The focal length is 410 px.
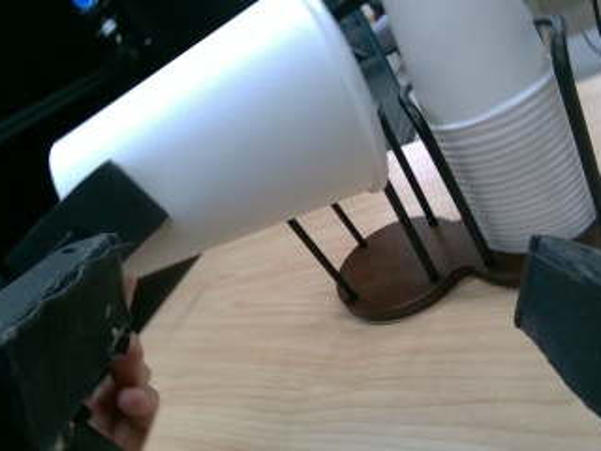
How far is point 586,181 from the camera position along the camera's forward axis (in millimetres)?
225

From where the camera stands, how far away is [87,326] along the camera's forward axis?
72mm

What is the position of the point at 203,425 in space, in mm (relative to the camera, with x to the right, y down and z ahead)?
(-77, 159, 319)

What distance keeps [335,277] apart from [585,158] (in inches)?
6.72

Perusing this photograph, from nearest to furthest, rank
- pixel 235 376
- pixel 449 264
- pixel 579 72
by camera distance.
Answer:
pixel 449 264 < pixel 235 376 < pixel 579 72

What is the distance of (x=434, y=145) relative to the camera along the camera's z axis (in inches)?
8.95

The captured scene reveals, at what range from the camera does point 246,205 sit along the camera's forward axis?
12.5cm

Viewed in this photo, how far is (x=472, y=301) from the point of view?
270 mm

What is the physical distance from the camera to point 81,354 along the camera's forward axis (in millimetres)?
70

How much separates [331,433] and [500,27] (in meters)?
0.242

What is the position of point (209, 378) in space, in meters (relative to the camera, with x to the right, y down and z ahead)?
(-0.082, 0.138, 0.364)

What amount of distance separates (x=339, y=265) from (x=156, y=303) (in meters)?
0.313

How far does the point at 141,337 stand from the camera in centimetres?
51.3

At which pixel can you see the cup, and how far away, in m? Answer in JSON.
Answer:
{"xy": [235, 132], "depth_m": 0.113}

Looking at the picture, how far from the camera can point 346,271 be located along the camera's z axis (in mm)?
354

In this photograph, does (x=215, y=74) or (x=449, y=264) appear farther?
(x=449, y=264)

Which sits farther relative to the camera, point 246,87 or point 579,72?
point 579,72

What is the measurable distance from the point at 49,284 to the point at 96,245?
0.051 feet
